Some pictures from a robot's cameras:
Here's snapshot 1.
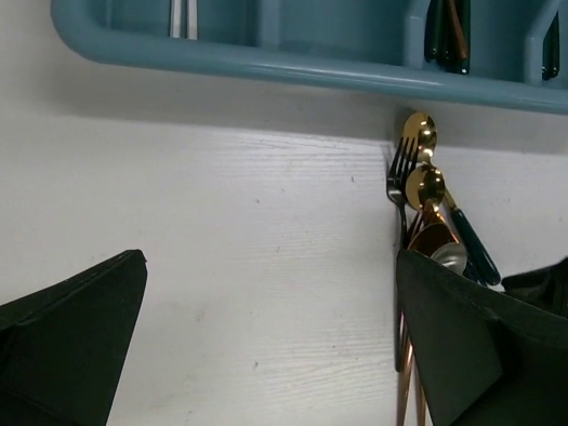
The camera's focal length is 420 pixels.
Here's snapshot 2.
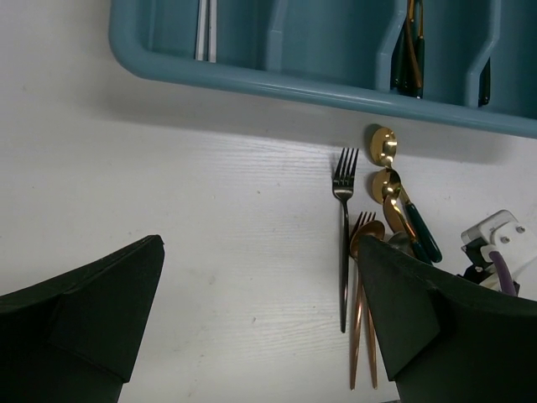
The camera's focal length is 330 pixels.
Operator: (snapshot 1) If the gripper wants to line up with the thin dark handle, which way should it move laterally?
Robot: Right
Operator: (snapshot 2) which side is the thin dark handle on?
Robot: Right
